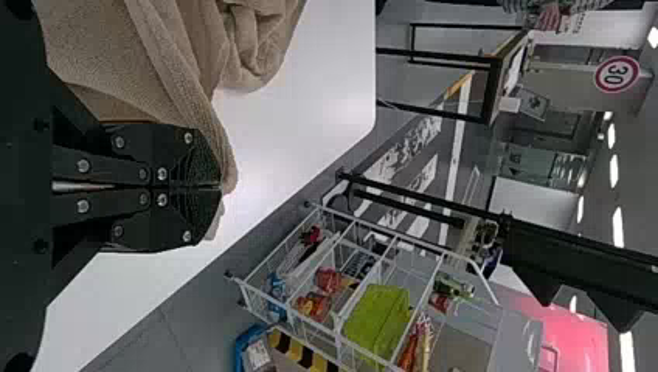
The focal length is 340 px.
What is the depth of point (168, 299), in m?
1.477
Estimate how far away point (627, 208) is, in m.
5.928
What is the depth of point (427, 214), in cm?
250.6
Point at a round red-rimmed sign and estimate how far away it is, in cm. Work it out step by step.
Location: (616, 75)
Opposite edges: (617, 56), (617, 92)
Apparent span = 92 - 56 = 36 px
True span ≈ 48.1 cm
Depth = focal length * true span / apparent span = 340 * 48.1 / 36 = 454.3 cm
